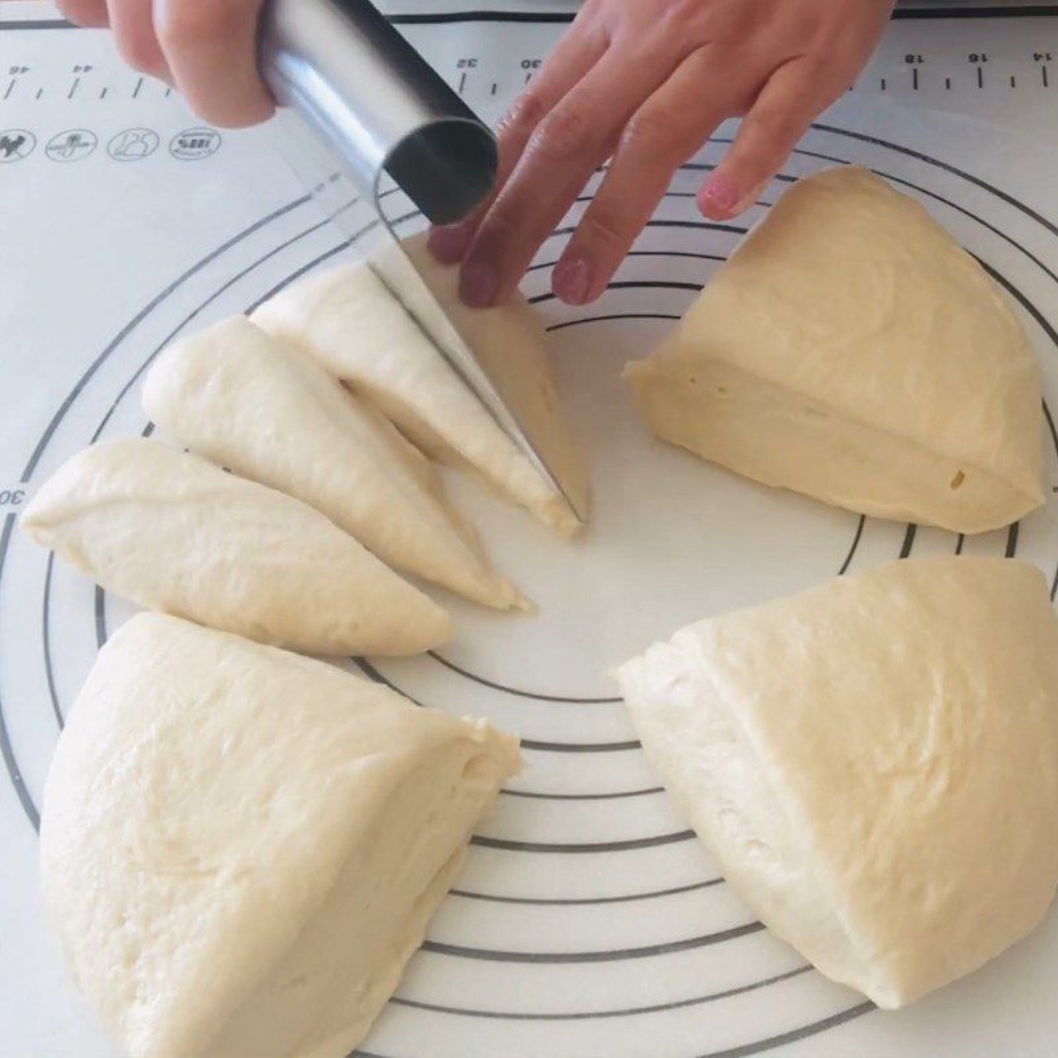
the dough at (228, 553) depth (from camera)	19.0 inches.
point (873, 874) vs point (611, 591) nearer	Point (873, 874).
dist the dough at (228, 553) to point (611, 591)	4.2 inches.
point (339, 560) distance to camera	19.1 inches.
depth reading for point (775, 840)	17.0 inches.
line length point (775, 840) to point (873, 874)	1.0 inches.
